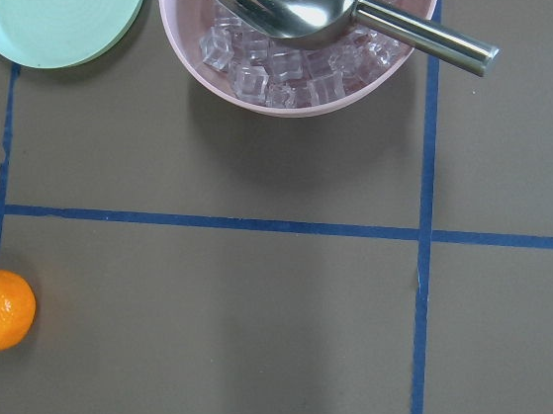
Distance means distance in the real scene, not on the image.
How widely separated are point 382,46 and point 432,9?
48 mm

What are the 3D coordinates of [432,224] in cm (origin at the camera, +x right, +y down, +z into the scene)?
(13.3, 1.5, 38.9)

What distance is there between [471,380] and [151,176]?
12.96 inches

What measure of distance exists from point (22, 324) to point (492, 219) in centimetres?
41.8

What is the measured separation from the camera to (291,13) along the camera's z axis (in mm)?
321

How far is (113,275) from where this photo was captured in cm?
42.5

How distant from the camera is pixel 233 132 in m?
0.419

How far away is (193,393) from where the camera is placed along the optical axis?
406mm

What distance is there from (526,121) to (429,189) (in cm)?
9.8

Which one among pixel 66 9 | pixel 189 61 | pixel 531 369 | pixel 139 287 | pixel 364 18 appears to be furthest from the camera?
pixel 66 9

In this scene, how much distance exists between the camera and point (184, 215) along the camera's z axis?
16.51 inches

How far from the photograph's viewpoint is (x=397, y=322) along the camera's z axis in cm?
38.7

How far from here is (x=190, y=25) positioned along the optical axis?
36.8 cm

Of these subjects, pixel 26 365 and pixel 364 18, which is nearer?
pixel 364 18

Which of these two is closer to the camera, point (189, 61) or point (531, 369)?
point (189, 61)

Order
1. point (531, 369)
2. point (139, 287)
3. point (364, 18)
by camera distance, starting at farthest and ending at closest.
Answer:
point (139, 287), point (531, 369), point (364, 18)

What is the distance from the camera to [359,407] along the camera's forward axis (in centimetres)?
38.6

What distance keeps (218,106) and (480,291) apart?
28.0 centimetres

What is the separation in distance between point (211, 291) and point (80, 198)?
15.5 cm

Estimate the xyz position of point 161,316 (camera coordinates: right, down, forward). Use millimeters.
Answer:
(-104, 100, 415)

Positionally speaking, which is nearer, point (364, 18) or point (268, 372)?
point (364, 18)

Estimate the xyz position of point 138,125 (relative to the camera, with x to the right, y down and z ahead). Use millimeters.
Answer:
(-131, -77, 432)

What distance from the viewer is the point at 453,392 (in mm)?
377
